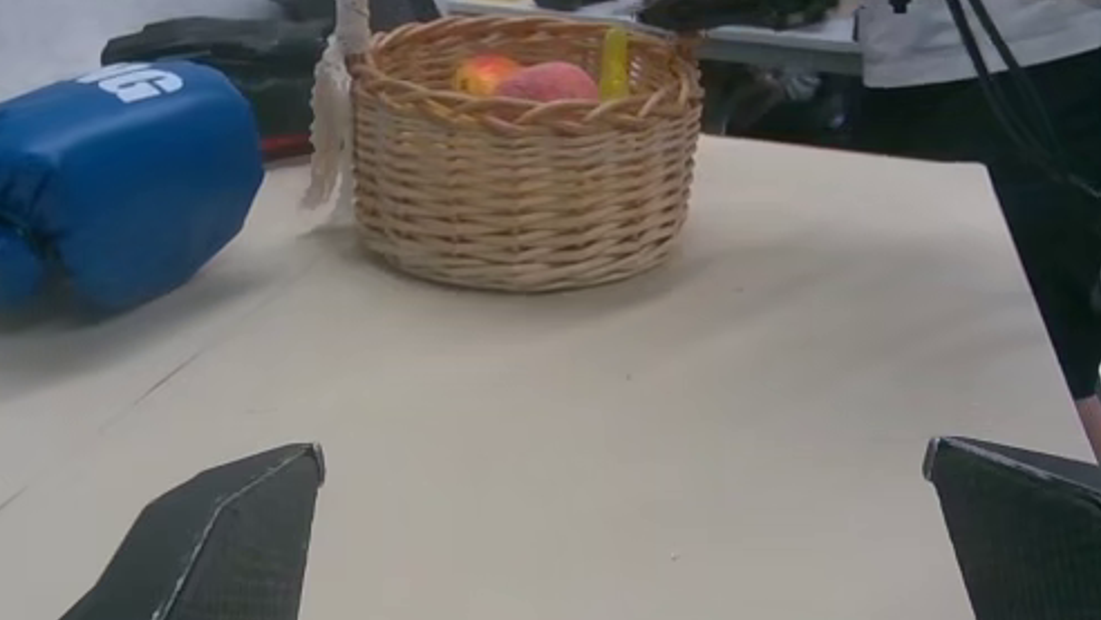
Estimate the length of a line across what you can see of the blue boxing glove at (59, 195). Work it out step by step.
True span ~ 10.7 cm
Edge pixels: (24, 92), (101, 317)
Apparent span = sqrt((101 - 24)**2 + (317 - 92)**2) = 238 px
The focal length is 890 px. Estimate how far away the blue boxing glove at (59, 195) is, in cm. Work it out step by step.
Depth = focal length * true span / apparent span = 890 * 10.7 / 238 = 40.0 cm
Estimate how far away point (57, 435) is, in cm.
34.2
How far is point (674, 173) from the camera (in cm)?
45.4
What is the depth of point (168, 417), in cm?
35.7
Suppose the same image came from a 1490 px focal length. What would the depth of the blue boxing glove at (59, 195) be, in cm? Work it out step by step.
Depth = focal length * true span / apparent span = 1490 * 10.7 / 238 = 67.0 cm
